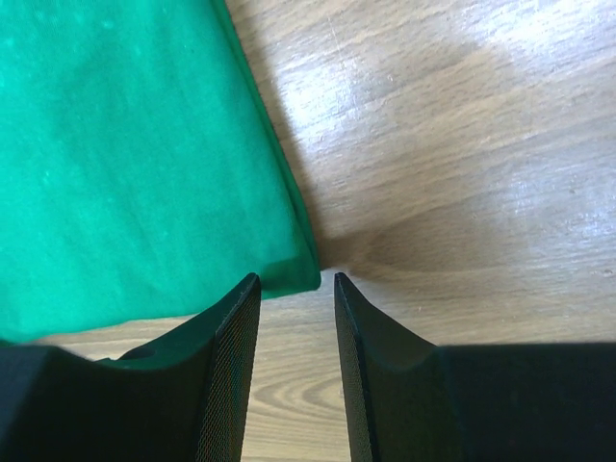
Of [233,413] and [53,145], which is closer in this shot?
[233,413]

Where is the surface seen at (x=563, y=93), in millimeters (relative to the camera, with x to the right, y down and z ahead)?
(77, -42, 113)

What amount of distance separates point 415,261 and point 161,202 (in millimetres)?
110

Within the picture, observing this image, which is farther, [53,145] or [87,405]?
[53,145]

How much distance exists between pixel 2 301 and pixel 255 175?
0.198 metres

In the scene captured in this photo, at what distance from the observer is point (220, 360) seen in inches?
3.37

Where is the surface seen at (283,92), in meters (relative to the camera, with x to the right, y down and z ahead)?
(-0.010, -0.053, 0.142)

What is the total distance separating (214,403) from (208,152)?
0.099 meters

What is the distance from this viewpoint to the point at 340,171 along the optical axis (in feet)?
0.476

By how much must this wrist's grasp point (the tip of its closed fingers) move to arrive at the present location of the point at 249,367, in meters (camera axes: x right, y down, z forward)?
(-0.014, 0.024, -0.027)

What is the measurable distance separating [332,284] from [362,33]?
97mm

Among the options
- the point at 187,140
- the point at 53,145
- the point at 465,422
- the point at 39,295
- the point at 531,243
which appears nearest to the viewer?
the point at 465,422

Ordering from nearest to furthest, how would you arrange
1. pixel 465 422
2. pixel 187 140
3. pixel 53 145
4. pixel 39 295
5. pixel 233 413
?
pixel 465 422, pixel 233 413, pixel 187 140, pixel 53 145, pixel 39 295

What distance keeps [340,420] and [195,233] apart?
0.117m

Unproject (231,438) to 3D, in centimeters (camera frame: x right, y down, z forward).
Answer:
(-2.0, 5.2, 9.6)

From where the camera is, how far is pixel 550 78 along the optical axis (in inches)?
4.44

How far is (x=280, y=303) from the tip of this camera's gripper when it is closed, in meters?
0.031

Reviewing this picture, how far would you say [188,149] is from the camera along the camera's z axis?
0.498 ft

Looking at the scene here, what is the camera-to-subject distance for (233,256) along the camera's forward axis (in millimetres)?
162

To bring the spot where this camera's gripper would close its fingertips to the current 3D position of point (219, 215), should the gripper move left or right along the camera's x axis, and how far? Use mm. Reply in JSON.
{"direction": "left", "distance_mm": 32}

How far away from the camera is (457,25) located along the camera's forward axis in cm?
11.6

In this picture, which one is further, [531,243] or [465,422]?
[531,243]

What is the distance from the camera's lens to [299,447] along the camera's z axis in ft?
0.675

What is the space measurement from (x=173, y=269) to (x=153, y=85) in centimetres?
8.0

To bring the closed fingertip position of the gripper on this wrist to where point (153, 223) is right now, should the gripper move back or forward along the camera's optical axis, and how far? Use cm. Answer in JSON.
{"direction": "forward", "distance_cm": 2.1}

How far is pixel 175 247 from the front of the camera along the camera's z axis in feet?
0.560

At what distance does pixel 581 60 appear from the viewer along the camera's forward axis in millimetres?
109
